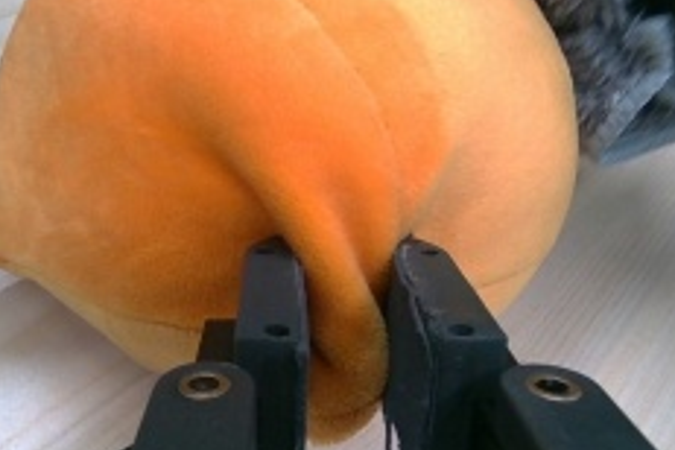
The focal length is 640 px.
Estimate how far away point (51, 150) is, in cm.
10.5
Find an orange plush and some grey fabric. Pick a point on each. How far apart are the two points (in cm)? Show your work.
Orange plush: at (252, 94), depth ≈ 8.7 cm
Grey fabric: at (588, 7), depth ≈ 14.6 cm
Offset in the image plane ≈ 8.3 cm
Depth offset = 14.6 − 8.7 = 5.9 cm
Distance = √(offset in the image plane² + depth offset²) = √(8.3² + 5.9²) = 10.2 cm
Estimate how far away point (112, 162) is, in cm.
9.8
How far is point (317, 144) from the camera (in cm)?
8.8
